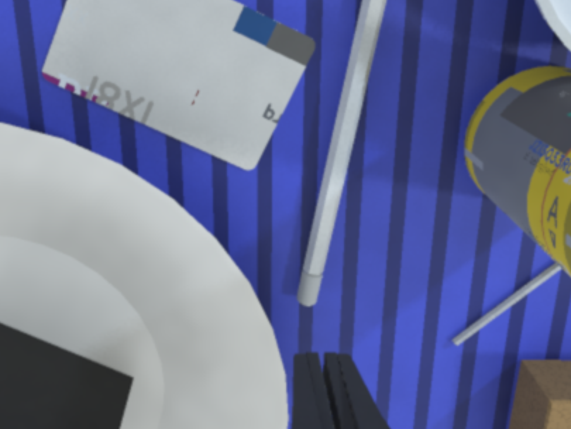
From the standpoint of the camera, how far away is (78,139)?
22.3 cm

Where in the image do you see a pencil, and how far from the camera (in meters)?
[347,119], 0.219 meters

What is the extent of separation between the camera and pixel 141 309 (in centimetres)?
24.7

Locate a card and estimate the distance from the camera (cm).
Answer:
(175, 54), 21.3 cm

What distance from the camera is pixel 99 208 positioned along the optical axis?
21.9cm

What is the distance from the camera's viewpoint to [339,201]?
0.769 feet

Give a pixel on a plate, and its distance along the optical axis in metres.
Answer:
(28, 266), 0.238 metres

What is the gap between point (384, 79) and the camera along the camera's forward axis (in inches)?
8.75

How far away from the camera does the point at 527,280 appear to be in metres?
0.257
